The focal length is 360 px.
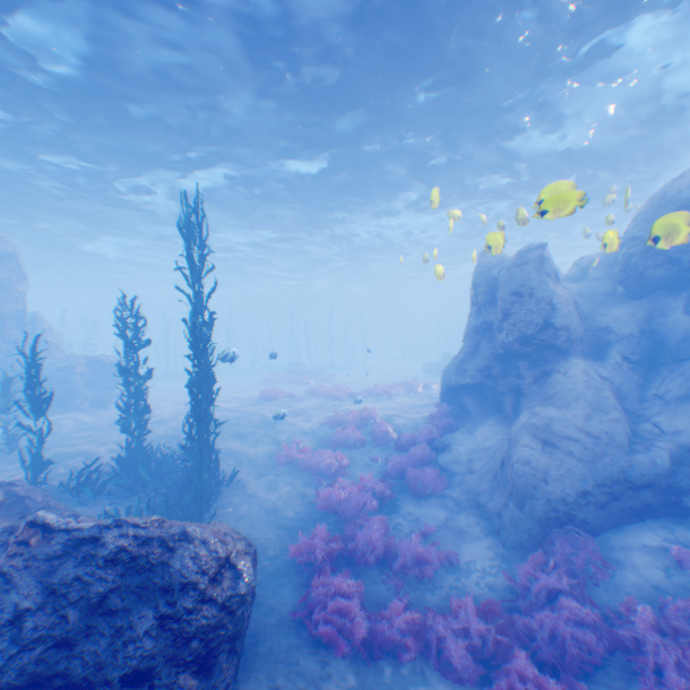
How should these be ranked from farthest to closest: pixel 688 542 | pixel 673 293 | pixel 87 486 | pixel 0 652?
pixel 673 293, pixel 87 486, pixel 688 542, pixel 0 652

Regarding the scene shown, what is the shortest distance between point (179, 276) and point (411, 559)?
48.0m

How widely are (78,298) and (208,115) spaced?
6564 centimetres

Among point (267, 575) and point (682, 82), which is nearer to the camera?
point (267, 575)

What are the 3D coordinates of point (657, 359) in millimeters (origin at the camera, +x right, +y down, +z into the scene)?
(9456, 422, 10777)

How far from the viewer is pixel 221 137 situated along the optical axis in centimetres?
1613

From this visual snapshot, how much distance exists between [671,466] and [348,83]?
594 inches

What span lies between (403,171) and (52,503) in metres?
20.0

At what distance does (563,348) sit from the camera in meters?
10.7

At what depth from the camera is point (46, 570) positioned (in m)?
4.92

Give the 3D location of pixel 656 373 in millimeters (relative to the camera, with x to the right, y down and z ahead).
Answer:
(9119, 838, 10435)

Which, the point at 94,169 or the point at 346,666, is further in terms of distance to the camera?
the point at 94,169

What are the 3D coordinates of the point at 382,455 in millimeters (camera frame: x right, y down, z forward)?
(1460, 4192, 13801)

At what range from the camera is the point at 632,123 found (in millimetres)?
15768

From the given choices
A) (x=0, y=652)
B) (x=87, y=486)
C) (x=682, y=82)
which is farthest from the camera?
(x=682, y=82)

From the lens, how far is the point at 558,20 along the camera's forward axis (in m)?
10.5

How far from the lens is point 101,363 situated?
2226 centimetres

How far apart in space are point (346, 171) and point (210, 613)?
19768 mm

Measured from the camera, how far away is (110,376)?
73.4 feet

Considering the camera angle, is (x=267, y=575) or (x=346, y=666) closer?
(x=346, y=666)

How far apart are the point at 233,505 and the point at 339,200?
19.4 meters

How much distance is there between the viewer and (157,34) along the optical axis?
1073cm

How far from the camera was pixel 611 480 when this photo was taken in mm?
8412
